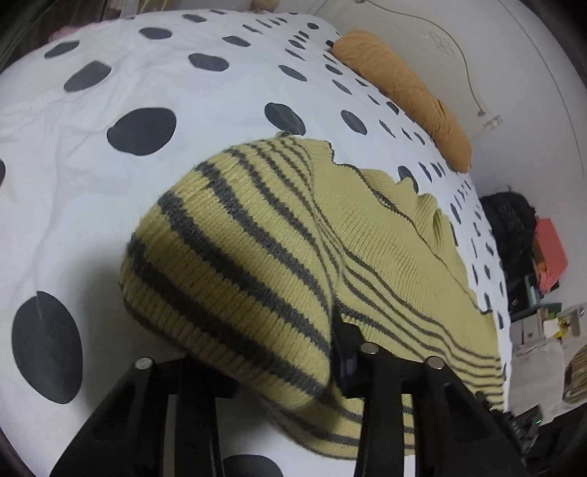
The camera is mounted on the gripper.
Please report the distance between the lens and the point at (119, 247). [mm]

101 mm from the camera.

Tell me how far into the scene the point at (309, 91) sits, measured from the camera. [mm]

309 mm.

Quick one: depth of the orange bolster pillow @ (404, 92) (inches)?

It's roughly 26.4 in from the lens.

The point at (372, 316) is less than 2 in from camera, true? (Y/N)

N

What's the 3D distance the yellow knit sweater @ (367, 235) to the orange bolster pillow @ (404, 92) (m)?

roughly 0.889 m

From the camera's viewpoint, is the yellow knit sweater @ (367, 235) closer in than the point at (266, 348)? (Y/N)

N

